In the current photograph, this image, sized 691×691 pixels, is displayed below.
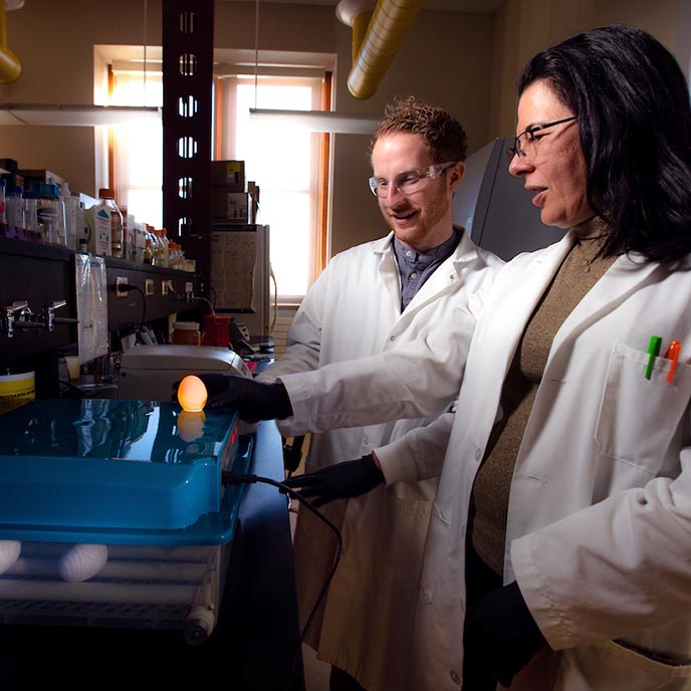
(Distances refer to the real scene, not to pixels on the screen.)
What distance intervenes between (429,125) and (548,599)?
43.5 inches

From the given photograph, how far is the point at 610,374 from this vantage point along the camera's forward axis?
761 mm

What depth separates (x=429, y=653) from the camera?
106 centimetres

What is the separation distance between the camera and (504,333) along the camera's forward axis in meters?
0.98

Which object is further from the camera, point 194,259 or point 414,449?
point 194,259

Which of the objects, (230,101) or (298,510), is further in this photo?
(230,101)

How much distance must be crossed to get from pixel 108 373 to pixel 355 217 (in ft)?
12.7

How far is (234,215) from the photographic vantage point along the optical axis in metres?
3.71

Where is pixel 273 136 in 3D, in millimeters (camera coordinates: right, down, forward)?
(-734, -2141, 5262)

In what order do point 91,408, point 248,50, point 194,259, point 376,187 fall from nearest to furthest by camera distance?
1. point 91,408
2. point 376,187
3. point 194,259
4. point 248,50

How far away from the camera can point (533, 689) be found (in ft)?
2.84

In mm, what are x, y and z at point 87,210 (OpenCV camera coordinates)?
(-698, -366, 1395)

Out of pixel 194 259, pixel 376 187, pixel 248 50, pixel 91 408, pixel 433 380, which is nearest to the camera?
pixel 91 408

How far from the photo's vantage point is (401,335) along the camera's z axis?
1.35m

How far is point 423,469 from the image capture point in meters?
1.21

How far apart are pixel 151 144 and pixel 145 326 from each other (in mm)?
3745

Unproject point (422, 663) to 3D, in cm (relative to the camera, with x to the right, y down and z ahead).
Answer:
(16, 67, 108)

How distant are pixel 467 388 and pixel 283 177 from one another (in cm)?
472

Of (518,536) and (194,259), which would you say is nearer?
(518,536)

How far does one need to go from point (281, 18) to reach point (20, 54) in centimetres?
247

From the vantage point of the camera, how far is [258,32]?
4836 mm

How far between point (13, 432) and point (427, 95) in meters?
5.26

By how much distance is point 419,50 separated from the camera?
16.4 ft
